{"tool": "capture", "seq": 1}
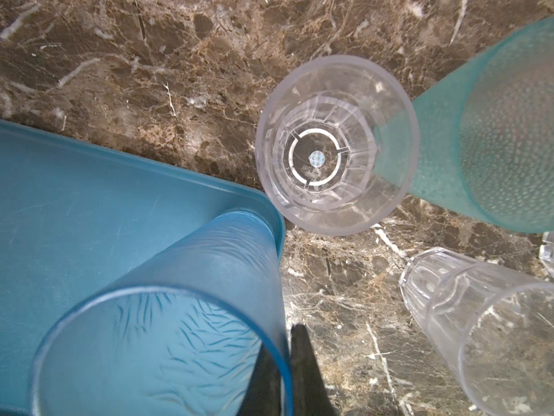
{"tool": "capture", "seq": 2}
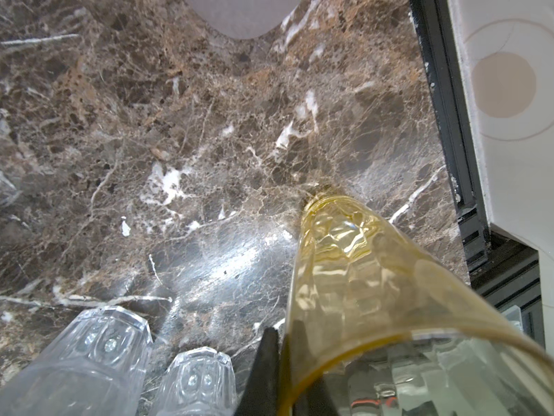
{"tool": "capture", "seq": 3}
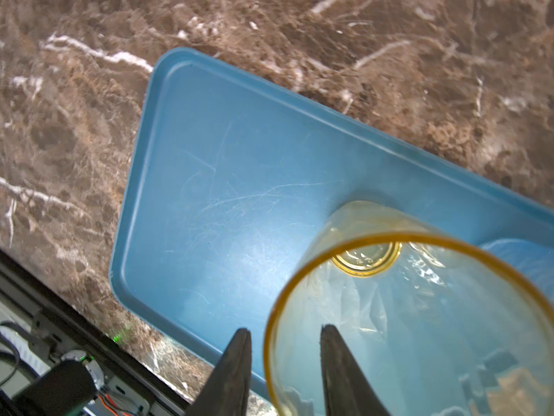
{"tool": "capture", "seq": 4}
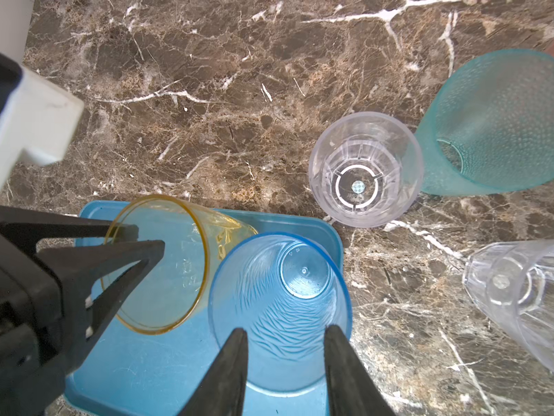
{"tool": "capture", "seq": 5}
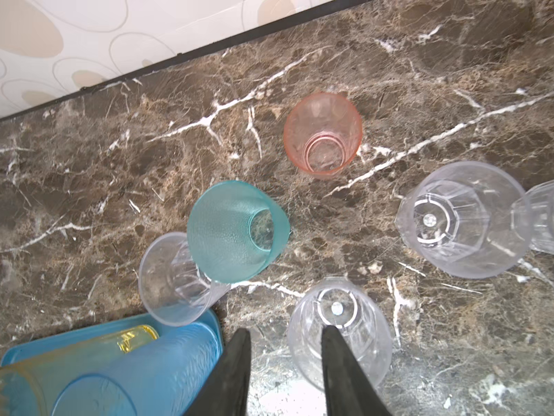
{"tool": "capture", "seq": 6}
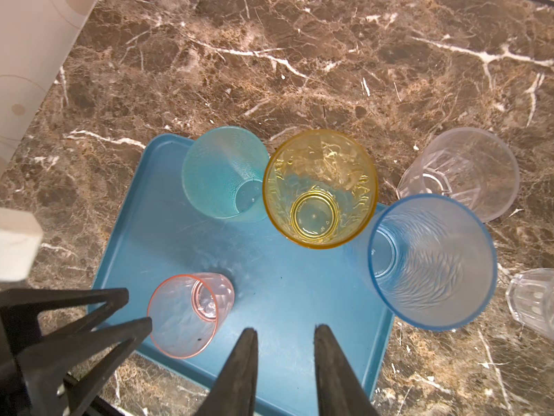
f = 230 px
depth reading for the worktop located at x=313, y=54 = 0.336 meters
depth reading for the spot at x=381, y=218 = 0.156 meters
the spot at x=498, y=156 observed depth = 0.209 meters
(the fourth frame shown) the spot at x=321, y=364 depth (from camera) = 0.134 meters
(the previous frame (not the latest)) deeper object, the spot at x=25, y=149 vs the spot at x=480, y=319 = The spot at x=25, y=149
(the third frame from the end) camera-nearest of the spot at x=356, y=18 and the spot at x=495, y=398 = The spot at x=495, y=398
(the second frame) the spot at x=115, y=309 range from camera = 0.195 meters
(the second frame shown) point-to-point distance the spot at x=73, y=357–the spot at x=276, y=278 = 0.146 meters
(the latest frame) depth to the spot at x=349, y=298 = 0.283 meters
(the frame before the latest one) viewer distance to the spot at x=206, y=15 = 0.332 meters
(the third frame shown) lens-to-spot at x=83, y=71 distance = 0.254 meters
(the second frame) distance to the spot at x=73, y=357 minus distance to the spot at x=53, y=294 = -0.030 meters
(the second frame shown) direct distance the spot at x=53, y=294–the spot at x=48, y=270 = 0.021 meters
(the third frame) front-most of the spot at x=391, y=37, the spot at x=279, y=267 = The spot at x=391, y=37
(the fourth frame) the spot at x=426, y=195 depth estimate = 0.240 meters
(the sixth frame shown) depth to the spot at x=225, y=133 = 0.215 meters
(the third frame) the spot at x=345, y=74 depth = 0.186 meters
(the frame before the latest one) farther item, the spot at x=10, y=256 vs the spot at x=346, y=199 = The spot at x=10, y=256
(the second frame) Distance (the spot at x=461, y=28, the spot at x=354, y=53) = 0.139 meters
